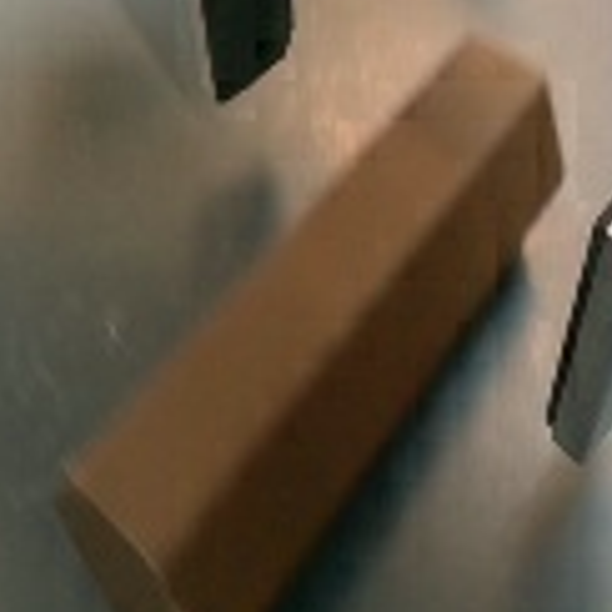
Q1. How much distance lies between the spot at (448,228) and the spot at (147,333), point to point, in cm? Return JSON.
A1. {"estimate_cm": 6.1}

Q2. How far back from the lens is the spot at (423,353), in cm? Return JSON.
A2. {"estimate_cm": 12.8}

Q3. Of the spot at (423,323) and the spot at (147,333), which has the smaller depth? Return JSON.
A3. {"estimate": "spot at (423,323)"}

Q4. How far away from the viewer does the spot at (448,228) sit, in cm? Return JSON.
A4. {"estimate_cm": 12.9}

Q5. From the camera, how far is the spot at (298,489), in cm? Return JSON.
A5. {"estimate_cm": 11.1}

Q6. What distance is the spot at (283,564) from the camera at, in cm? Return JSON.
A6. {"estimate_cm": 11.1}

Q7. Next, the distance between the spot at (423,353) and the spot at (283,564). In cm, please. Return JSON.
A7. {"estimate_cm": 3.6}

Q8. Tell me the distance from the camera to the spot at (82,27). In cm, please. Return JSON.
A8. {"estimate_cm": 20.6}

